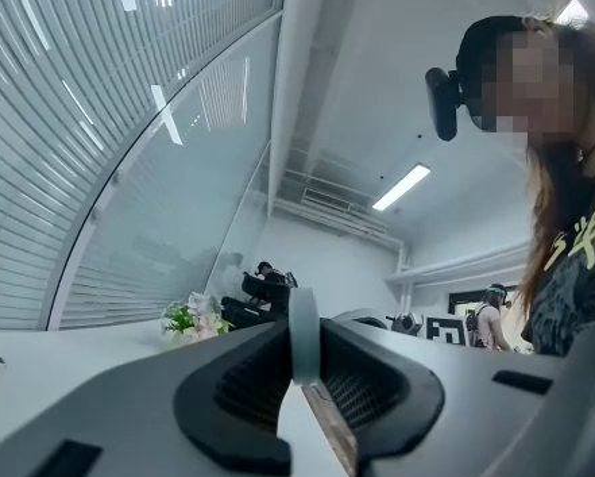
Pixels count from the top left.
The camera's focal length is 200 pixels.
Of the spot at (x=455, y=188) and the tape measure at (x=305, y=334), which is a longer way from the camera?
the spot at (x=455, y=188)
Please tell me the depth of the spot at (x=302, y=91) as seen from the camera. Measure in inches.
84.8 in
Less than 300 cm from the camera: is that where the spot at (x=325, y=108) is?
yes
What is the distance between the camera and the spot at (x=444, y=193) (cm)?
284.0 cm
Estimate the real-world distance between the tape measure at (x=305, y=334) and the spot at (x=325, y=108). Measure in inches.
106.2 in
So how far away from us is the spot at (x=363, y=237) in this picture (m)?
3.879 m
